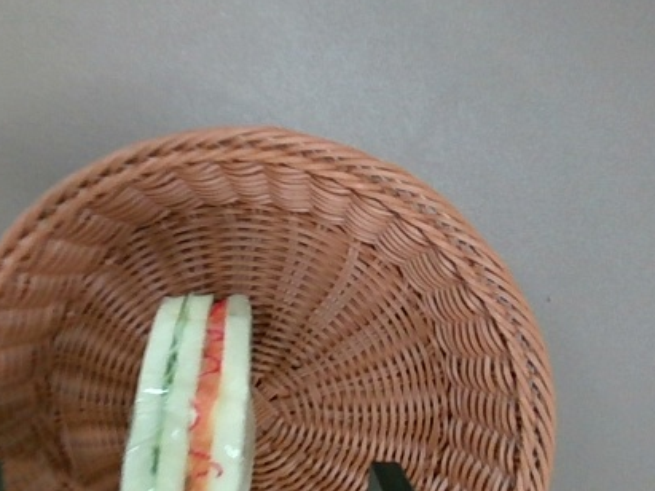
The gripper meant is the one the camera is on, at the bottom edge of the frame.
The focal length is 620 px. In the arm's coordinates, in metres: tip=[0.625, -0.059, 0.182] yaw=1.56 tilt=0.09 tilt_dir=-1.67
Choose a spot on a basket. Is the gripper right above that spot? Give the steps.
Basket: at (400, 348)
Going straight down, the gripper lands at: (235, 340)
Gap right in the picture: about 0.083 m
Gap up in the picture: about -0.013 m
Picture right, in the arm's axes = (cos(yaw), sin(yaw)) = (cos(1.56), sin(1.56)) = (0.011, 1.000)
Picture up, in the arm's axes = (-sin(yaw), cos(yaw)) = (-1.000, 0.011)
Move = gap right * picture right + gap up * picture up = 0.083 * (0.011, 1.000) + (-0.013) * (-1.000, 0.011) = (0.014, 0.083) m
Target = tip + move = (0.625, -0.059) + (0.014, 0.083) = (0.639, 0.024) m
Length of the move = sqrt(0.014^2 + 0.083^2) = 0.084 m
Lined up (within 0.02 m)? 0.084 >= 0.02, so no
